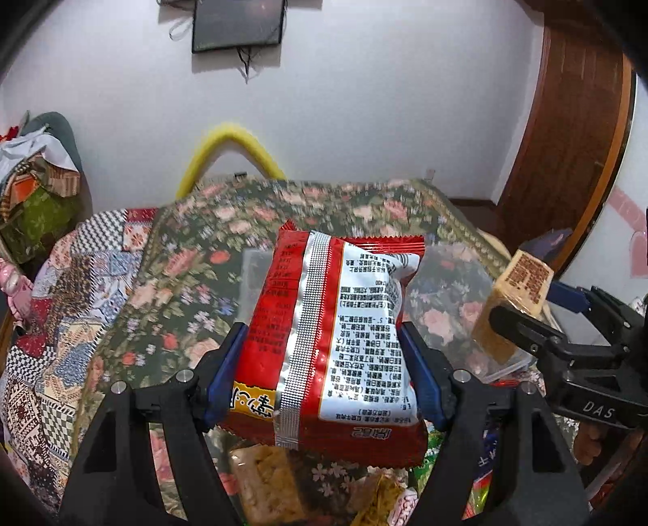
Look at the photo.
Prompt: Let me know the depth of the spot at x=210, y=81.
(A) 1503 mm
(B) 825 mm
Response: B

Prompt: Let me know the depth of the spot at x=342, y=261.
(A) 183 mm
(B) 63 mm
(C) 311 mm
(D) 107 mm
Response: D

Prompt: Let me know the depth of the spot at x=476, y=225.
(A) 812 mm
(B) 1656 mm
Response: B

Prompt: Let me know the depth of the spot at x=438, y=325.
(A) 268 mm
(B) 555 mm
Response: A

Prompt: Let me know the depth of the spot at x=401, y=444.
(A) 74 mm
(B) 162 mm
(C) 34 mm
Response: A

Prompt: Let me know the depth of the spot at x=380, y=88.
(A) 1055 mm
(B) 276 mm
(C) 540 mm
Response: A

